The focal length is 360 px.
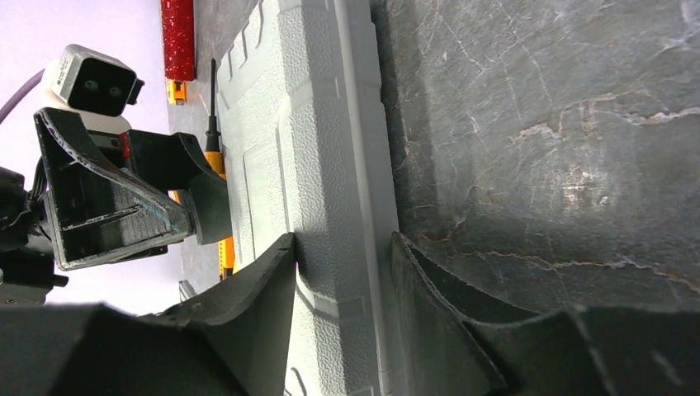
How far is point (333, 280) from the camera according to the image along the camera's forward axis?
13.5 cm

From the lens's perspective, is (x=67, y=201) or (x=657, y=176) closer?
(x=657, y=176)

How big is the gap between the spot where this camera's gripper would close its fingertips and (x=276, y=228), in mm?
39

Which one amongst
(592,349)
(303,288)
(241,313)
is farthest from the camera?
(303,288)

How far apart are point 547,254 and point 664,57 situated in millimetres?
58

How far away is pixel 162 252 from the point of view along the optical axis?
292 millimetres

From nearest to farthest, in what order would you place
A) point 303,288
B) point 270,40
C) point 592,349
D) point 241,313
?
1. point 592,349
2. point 241,313
3. point 303,288
4. point 270,40

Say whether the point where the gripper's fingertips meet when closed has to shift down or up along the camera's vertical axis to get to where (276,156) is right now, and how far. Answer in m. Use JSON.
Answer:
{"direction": "up", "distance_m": 0.037}

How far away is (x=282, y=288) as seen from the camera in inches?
3.45

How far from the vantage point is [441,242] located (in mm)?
145

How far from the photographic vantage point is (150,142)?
28.9cm

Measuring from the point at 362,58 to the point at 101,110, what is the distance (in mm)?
240

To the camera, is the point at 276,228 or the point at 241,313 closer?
the point at 241,313

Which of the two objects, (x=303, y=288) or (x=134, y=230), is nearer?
(x=303, y=288)

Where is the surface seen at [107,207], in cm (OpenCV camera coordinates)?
(-14.7, 0.5, 21.6)

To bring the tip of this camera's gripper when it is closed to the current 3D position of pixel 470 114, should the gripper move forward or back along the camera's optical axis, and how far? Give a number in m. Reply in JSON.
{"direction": "back", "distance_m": 0.021}

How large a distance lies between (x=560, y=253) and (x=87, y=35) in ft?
3.17

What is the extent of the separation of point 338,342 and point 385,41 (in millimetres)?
131

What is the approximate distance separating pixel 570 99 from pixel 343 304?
0.329 feet

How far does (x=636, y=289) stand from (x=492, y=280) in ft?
0.14

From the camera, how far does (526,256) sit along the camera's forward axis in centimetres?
11.5

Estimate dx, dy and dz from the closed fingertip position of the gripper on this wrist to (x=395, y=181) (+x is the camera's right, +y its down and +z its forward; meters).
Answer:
(0.023, -0.025, 0.016)

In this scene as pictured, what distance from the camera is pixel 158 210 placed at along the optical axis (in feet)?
0.67

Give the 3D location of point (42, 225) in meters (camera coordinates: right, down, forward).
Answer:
(-0.234, 0.020, 0.270)

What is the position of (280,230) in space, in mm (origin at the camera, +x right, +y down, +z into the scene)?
(-31, 14, 164)

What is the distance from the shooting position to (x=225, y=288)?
85 mm

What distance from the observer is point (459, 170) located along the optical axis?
13.5cm
